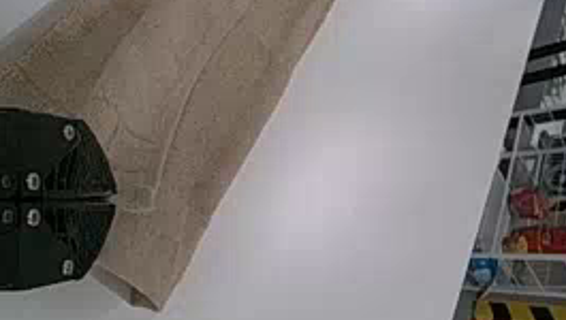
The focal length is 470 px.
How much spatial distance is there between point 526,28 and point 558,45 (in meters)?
1.574

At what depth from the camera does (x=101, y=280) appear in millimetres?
267

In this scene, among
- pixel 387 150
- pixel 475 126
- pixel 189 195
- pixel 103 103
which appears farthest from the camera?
pixel 475 126

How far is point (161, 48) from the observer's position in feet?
0.986

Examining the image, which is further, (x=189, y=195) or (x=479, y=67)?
(x=479, y=67)

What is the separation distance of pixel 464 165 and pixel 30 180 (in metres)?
0.545

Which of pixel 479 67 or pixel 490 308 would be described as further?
pixel 490 308

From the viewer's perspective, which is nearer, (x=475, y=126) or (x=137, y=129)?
(x=137, y=129)

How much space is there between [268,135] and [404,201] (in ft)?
0.651

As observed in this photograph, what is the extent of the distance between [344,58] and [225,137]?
0.182 meters

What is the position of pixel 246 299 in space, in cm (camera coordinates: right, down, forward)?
(-2.7, 10.4, 33.8)

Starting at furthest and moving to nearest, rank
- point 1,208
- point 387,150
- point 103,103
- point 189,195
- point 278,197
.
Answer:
point 387,150 > point 278,197 > point 189,195 > point 103,103 > point 1,208

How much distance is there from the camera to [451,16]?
24.52 inches

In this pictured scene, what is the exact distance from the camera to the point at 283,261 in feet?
1.208

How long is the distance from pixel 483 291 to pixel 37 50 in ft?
5.807

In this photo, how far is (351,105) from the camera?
0.455 metres

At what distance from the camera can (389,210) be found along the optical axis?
47.7 cm

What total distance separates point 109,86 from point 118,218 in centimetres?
7.8

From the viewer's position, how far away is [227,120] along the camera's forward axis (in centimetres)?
33.2

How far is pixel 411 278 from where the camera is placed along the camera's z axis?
1.605ft

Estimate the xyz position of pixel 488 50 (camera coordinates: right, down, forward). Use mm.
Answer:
(297, -159, 694)

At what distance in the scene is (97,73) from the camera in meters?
0.269

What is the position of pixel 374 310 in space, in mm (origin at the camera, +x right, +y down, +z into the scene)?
(89, 146, 441)
